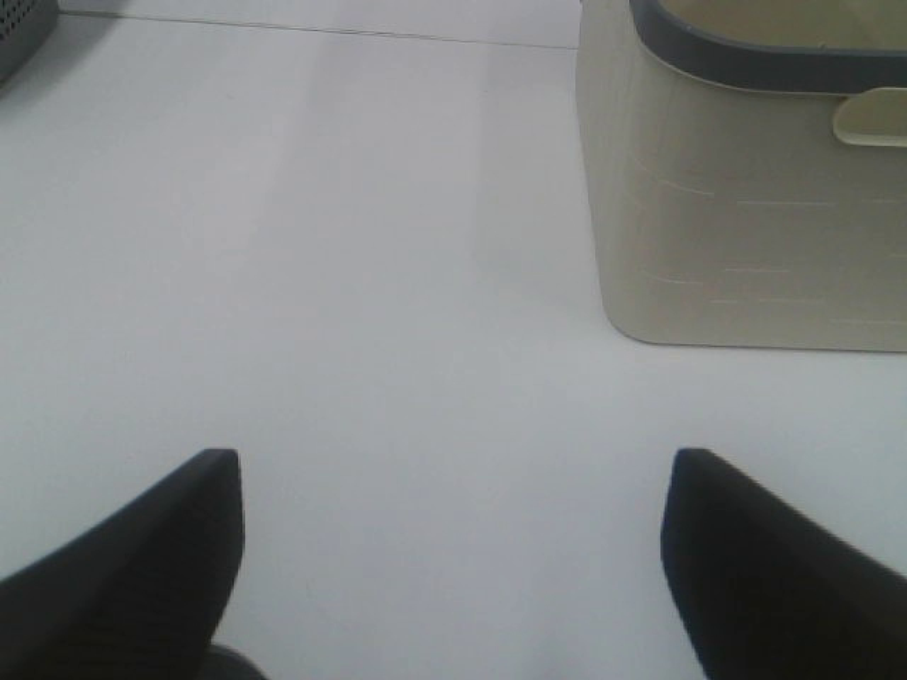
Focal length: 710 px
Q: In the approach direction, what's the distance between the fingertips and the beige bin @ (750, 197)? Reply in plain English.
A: The approach-axis offset between the TCP and the beige bin @ (750, 197) is 235 millimeters.
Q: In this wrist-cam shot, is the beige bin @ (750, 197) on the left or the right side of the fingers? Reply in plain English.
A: The beige bin @ (750, 197) is positioned to the gripper's right.
